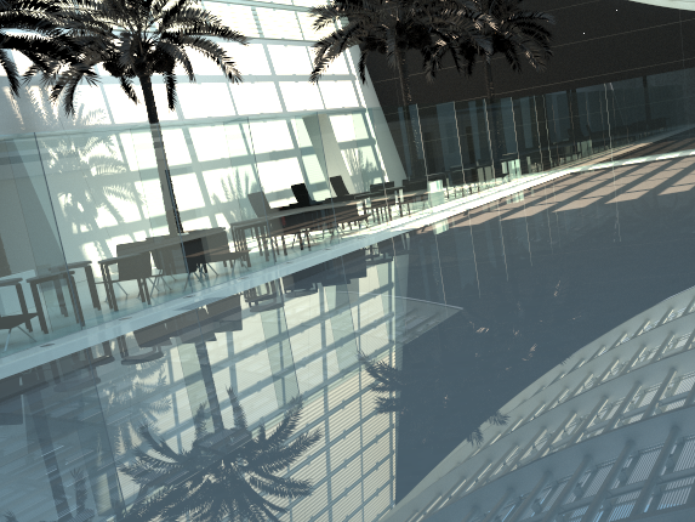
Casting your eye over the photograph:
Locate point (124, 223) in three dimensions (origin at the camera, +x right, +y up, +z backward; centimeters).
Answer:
(-326, 51, -1597)

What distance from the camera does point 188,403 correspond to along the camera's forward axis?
8.78 metres

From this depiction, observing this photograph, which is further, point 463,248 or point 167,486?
point 463,248

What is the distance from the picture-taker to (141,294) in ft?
52.8

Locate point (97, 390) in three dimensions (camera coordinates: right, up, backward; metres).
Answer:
(-2.39, -1.23, -10.14)

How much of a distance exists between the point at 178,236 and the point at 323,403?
31.8 ft

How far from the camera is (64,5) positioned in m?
27.2

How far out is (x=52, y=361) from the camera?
1263 cm

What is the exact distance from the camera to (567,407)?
6637mm

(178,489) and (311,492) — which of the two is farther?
(178,489)

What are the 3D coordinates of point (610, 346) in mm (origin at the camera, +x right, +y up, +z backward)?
(2055, -660, -8221)

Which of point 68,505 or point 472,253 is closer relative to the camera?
point 68,505

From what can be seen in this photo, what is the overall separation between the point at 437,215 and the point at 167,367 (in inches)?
640

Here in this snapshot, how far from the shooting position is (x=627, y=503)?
4758 mm

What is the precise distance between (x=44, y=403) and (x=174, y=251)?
23.8 feet

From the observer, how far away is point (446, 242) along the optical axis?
19.2 m

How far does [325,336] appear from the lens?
11.0 metres

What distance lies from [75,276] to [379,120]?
38.1ft

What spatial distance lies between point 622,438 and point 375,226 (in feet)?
60.8

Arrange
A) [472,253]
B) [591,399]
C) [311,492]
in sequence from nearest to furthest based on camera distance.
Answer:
[311,492]
[591,399]
[472,253]

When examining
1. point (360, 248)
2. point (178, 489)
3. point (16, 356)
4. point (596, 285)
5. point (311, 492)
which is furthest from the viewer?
point (360, 248)

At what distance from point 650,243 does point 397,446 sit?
875cm

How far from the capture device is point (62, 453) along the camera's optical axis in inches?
304
